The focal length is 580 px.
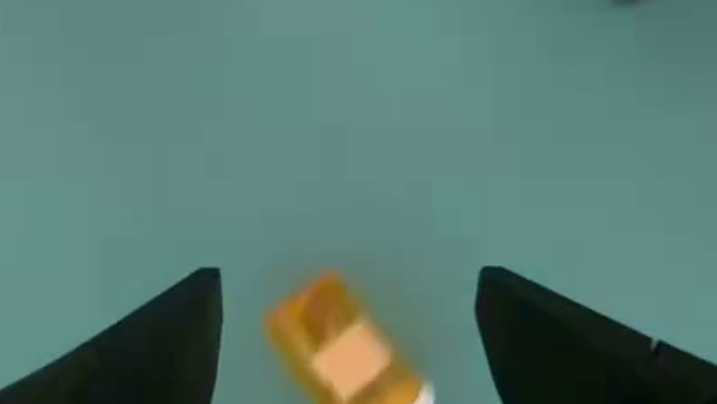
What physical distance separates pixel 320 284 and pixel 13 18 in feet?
0.633

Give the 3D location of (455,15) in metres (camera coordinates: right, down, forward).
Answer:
(0.043, -0.084, 0.266)

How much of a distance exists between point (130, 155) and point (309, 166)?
0.084m

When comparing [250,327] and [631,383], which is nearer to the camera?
[631,383]

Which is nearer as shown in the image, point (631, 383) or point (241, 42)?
point (631, 383)

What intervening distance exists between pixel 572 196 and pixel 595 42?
6.9cm

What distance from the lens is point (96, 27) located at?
26.0 centimetres

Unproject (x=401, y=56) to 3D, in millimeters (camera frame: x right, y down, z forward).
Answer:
(19, -66, 265)

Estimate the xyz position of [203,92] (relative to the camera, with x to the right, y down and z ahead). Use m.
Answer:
(-0.072, -0.051, 0.262)

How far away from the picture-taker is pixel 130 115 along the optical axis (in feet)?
0.855

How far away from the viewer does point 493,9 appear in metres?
0.266

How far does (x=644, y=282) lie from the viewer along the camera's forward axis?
268mm

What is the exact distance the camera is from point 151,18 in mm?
261

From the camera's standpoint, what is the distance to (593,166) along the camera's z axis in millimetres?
268

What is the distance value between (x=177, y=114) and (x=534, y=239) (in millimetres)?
171

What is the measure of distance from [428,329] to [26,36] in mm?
232

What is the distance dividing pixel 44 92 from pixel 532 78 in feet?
0.741

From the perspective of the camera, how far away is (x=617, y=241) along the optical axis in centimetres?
26.8

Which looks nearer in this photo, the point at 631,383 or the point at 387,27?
the point at 631,383

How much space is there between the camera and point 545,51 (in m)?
0.267

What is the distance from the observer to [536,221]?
0.875ft
